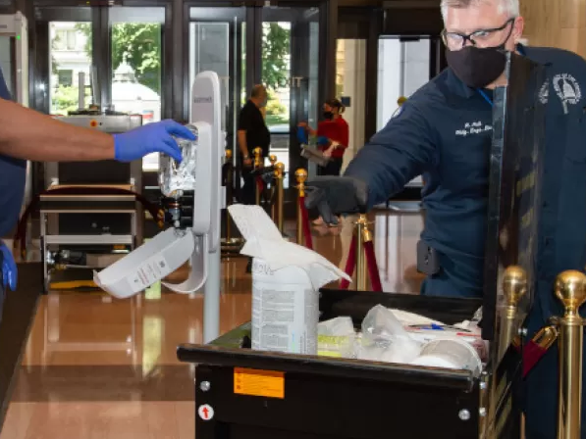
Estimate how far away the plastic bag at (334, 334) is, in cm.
172.9
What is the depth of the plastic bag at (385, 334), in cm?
164.1
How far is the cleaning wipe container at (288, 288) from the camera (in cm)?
161.6
